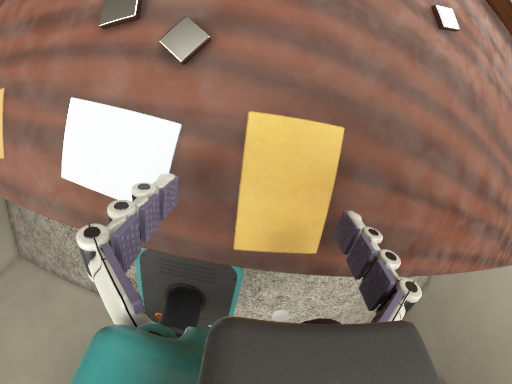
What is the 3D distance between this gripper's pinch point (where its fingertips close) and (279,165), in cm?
4.3

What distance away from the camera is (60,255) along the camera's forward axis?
1.051 metres

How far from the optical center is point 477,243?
9.44 inches

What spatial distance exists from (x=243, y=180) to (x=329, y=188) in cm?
7.4

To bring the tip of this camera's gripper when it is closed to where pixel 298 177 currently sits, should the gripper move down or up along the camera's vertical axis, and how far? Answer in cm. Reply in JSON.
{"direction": "up", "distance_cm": 2.2}

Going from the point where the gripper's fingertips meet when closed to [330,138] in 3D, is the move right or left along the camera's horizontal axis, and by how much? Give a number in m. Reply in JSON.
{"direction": "right", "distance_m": 0.057}

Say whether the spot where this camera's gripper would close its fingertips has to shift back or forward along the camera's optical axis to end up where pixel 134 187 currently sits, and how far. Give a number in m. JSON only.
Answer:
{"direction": "back", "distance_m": 0.038}

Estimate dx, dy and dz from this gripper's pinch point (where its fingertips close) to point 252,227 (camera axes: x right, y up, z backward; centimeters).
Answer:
(-0.6, -2.0, -3.9)

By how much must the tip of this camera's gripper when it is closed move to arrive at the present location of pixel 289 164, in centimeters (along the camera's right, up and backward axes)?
(2.3, 3.3, -2.4)

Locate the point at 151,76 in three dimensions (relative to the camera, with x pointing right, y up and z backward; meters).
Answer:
(-0.083, 0.092, -0.146)

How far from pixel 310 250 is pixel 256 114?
0.433 feet

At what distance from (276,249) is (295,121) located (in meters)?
0.113

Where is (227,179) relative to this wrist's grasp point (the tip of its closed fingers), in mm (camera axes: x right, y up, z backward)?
(-26, 21, -28)

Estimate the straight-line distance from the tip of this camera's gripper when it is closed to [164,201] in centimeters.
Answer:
6.3

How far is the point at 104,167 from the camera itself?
16.3 cm

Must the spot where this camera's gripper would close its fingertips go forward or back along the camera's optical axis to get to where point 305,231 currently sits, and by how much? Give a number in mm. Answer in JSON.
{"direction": "forward", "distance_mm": 44}

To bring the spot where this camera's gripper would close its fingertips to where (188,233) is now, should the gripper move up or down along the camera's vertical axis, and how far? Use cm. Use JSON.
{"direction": "down", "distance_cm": 2.7}

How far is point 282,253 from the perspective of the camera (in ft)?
0.665

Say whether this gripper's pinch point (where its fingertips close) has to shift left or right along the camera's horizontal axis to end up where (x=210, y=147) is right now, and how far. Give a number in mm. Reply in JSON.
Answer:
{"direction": "left", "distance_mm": 39}

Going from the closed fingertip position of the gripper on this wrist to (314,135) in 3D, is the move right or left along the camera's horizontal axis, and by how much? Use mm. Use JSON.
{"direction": "right", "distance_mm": 43}
